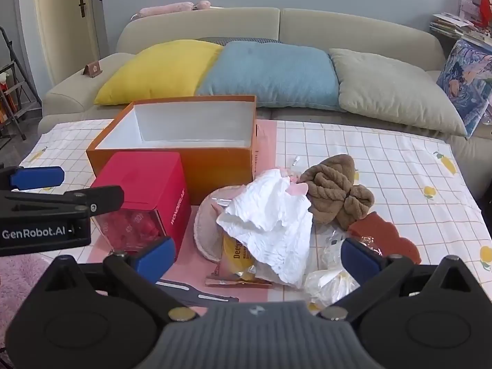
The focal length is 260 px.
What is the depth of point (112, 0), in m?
1.23
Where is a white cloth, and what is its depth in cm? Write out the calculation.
Position in the image: (271, 221)
Opposite edges: (244, 191), (305, 265)
Size in pixels = sqrt((305 - 244)^2 + (265 - 191)^2) = 96 px
True size ≈ 12.7 cm
Distance = focal length * true size / size in pixels = 260 * 12.7 / 96 = 34.4 cm
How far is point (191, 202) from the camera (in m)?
0.44
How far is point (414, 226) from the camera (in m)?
0.40
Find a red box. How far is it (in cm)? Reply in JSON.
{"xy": [156, 209], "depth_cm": 28.5}
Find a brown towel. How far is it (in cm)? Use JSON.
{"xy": [332, 195], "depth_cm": 38.9}
